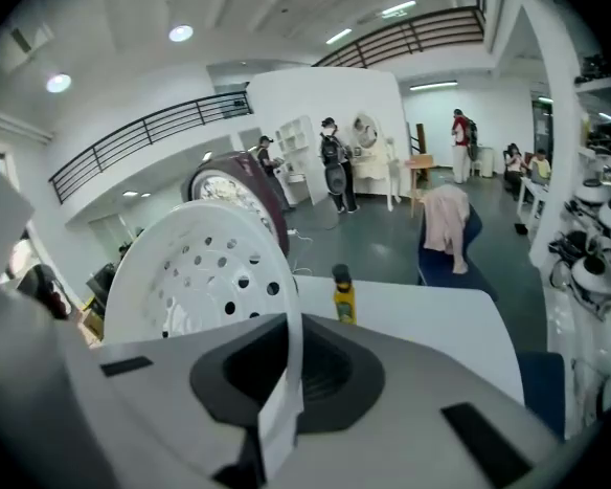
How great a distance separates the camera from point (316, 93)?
233.6cm

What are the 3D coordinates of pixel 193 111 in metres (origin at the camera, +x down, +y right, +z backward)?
(-3.630, -3.042, -2.873)

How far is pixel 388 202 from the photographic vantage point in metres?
2.34

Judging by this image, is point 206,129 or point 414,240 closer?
point 414,240

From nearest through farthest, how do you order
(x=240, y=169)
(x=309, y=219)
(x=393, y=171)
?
(x=240, y=169) → (x=393, y=171) → (x=309, y=219)

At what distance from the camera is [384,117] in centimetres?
193.0

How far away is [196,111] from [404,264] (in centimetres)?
574.2

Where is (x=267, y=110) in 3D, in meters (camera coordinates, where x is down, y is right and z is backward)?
(-3.603, -0.990, -3.360)

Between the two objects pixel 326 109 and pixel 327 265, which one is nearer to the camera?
pixel 327 265

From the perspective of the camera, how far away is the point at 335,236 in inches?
88.17

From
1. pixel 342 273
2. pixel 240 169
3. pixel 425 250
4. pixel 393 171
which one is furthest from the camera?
pixel 393 171

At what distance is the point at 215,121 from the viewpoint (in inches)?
128.73

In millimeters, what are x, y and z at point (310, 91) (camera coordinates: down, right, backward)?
(-3042, 136, -2373)

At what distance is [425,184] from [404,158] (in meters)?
1.03

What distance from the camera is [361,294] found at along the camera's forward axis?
0.50 meters

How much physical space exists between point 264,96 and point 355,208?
3.84 metres

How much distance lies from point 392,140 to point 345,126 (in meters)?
0.92

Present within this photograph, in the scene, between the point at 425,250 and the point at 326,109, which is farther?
the point at 326,109

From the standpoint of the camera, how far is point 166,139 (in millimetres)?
2628

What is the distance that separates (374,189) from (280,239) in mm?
3053

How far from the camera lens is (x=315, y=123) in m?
2.78

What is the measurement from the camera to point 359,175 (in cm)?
249.4

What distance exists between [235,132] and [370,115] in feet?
12.11
